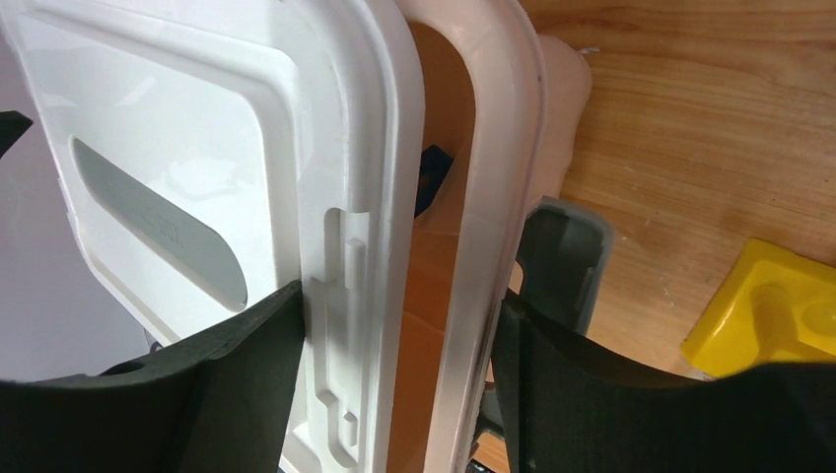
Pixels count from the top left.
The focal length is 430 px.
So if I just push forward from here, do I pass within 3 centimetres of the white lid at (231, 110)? no
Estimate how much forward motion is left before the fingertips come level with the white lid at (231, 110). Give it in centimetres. 2.3 centimetres or so.
